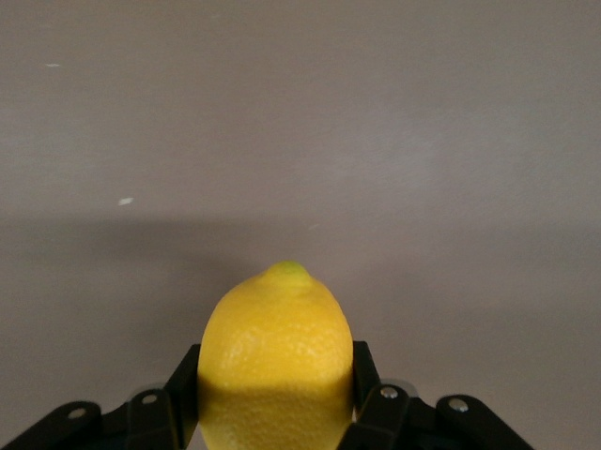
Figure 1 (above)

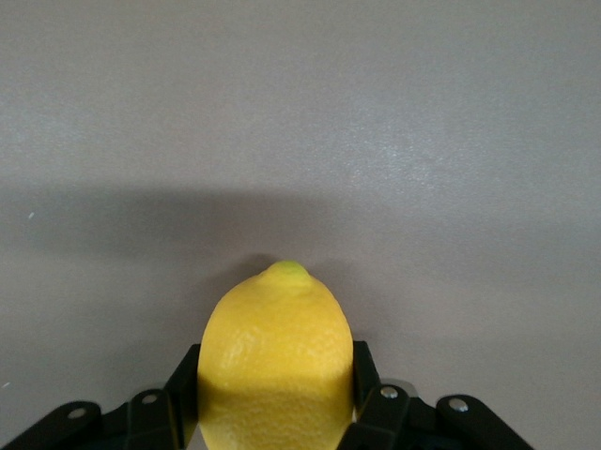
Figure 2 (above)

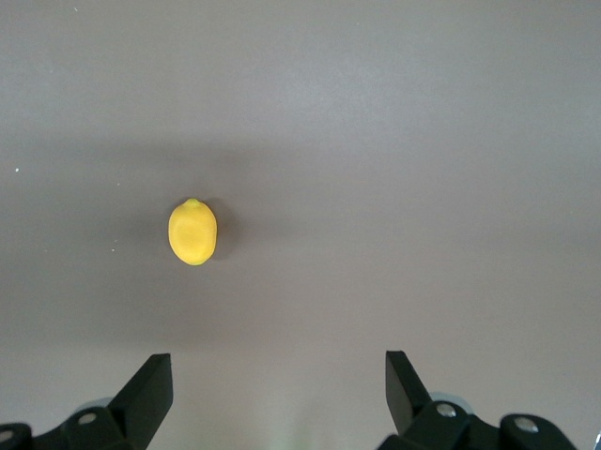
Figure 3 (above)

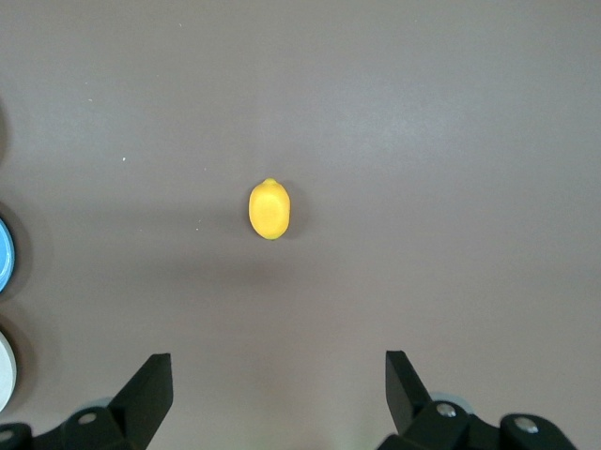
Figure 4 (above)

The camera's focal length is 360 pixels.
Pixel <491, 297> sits 23 in from the camera.
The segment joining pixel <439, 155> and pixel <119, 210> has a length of 20 in.
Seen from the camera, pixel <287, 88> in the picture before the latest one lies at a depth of 18 in.
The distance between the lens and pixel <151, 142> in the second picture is 6 in.
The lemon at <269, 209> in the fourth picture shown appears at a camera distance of 20 in.
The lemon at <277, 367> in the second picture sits 5 in from the camera.
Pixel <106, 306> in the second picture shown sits 7 in from the camera.
